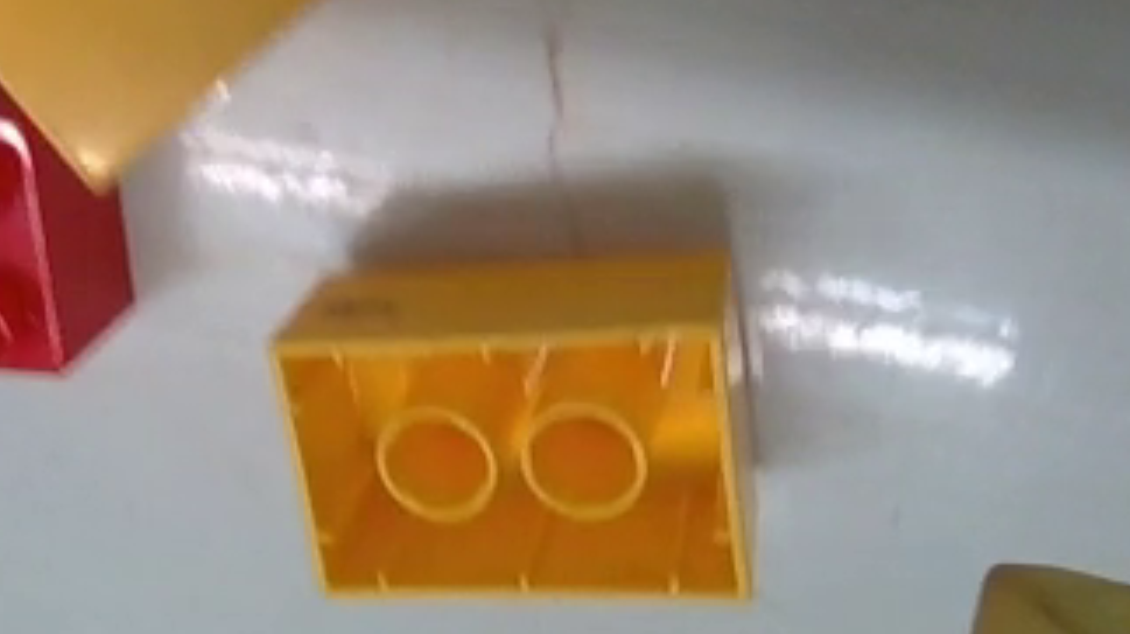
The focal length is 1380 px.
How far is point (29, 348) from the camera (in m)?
0.159
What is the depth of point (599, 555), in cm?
14.7
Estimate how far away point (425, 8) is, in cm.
15.4
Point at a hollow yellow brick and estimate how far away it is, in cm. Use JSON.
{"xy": [502, 425], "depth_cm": 15.1}
